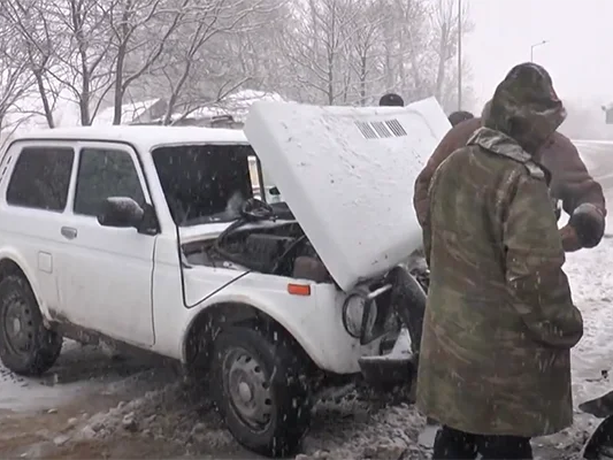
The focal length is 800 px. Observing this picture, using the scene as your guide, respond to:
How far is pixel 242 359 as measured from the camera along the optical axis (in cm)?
444

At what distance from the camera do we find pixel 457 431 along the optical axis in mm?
2997

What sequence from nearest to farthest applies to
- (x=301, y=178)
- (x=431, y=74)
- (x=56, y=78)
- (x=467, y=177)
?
(x=467, y=177) < (x=301, y=178) < (x=56, y=78) < (x=431, y=74)

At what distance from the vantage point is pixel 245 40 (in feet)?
62.7

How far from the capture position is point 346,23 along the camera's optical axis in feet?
76.4

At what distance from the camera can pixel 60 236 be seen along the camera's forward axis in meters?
5.54

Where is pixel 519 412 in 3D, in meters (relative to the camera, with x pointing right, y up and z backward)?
(0.73, -0.63, -2.77)

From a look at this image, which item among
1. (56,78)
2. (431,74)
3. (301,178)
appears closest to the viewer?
(301,178)

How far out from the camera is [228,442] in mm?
4633

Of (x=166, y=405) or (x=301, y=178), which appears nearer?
(x=301, y=178)

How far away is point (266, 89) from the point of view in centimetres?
2224

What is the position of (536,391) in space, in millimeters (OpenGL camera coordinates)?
(792, -557, -2776)

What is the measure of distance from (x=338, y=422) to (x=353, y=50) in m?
20.3

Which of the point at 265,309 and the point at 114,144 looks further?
the point at 114,144

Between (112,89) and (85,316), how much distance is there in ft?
32.9

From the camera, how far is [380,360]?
13.0 ft

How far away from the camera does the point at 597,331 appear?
23.1 ft

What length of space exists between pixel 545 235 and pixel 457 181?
0.36 m

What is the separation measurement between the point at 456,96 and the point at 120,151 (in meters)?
39.0

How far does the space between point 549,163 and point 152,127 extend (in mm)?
2748

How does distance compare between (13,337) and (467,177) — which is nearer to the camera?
(467,177)

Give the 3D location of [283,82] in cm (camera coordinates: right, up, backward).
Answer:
(-68, 435, -2364)

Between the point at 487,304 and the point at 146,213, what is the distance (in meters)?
2.70
